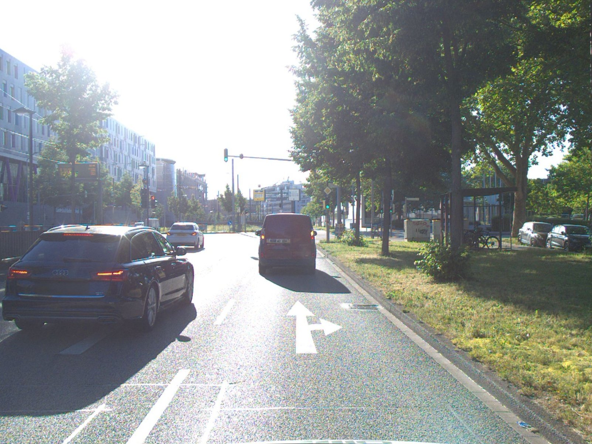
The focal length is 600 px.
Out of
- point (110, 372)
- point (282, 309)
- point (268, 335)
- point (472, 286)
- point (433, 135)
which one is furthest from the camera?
point (433, 135)

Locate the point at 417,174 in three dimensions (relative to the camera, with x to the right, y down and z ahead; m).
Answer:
(4.49, -1.68, 21.97)

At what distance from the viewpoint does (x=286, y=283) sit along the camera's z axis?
52.5 feet

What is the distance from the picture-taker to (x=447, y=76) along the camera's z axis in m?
14.0

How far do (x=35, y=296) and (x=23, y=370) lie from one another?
829mm

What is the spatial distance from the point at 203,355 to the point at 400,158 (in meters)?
14.9

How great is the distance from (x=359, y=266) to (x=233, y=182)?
5937 centimetres

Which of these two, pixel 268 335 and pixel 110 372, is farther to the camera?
pixel 268 335

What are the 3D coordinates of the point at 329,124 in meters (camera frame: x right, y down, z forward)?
(1.48, -4.08, 26.11)

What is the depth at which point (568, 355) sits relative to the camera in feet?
20.7

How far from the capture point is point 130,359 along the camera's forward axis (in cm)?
708

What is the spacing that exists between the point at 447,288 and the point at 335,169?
24.0 m

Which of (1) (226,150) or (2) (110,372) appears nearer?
(2) (110,372)

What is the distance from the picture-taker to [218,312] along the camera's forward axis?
10.8 meters

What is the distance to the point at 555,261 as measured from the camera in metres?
18.4

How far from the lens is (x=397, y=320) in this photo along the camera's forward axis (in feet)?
33.3

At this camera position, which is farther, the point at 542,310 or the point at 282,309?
the point at 282,309

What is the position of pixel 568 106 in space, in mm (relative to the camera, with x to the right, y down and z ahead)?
(13568, -5495, 29282)

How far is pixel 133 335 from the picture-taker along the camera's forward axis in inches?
299

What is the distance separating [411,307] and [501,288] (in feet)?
8.81

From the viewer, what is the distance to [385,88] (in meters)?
15.8

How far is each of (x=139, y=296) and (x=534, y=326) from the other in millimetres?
5277

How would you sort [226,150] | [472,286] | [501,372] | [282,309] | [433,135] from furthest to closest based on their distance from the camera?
1. [226,150]
2. [433,135]
3. [472,286]
4. [282,309]
5. [501,372]
